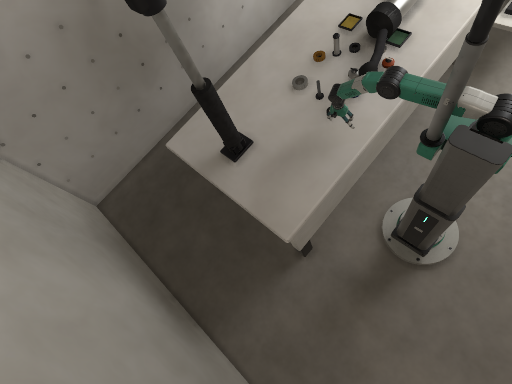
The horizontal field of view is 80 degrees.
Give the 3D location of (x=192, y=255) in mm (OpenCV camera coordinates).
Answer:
(-530, 530, 2538)

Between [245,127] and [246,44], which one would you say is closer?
[245,127]

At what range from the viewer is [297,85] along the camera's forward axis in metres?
1.94

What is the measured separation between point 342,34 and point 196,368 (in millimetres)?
2262

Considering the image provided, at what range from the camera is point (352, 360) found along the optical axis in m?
1.95

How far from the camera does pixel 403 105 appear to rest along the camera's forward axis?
182.5 cm

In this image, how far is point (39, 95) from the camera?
215.6 cm

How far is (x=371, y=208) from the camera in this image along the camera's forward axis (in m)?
2.31

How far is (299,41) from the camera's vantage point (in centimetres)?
213.1

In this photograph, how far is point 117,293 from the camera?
1737 mm

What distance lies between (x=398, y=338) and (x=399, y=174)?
1.17m

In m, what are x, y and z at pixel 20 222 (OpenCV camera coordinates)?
(-1.242, 0.161, 1.602)

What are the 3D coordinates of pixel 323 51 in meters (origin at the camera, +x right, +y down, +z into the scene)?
(0.446, -0.928, 2.007)

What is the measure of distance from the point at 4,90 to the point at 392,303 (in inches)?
114.90

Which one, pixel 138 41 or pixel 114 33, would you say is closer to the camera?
pixel 114 33

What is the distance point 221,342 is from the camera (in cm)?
219.8

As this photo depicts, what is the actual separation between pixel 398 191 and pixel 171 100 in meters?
2.23

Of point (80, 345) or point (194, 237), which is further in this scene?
point (194, 237)

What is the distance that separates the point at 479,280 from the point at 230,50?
2951mm

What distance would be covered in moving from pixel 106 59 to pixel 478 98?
2.43 m

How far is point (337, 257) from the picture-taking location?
222.8 centimetres

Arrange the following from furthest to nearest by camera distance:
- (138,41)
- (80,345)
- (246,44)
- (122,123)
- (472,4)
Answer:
(246,44), (122,123), (138,41), (472,4), (80,345)

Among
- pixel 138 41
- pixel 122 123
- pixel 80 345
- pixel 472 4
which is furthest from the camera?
pixel 122 123
